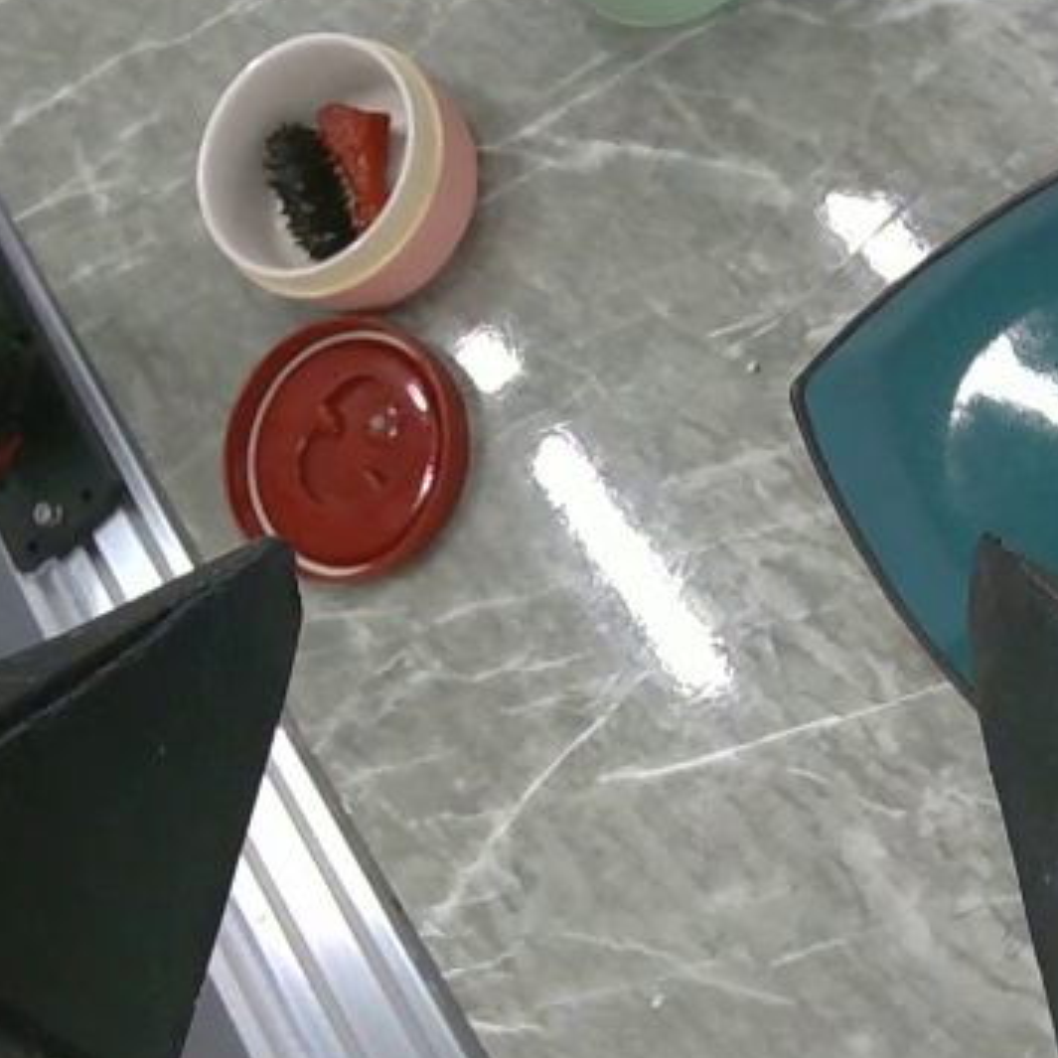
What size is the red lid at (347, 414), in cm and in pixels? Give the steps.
Actual size ≈ 11.6 cm
Edge pixels: (347, 317), (347, 579)
Size in the image = 579 − 317 = 262 px
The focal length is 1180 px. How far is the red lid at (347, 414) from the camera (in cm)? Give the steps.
Depth = focal length × actual size / size in the image = 1180 × 11.6 / 262 = 52.2 cm
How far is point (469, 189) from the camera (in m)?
0.51
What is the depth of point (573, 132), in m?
0.51
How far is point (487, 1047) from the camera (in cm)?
46.1
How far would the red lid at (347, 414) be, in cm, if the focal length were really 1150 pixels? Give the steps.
Depth = focal length × actual size / size in the image = 1150 × 11.6 / 262 = 50.9 cm
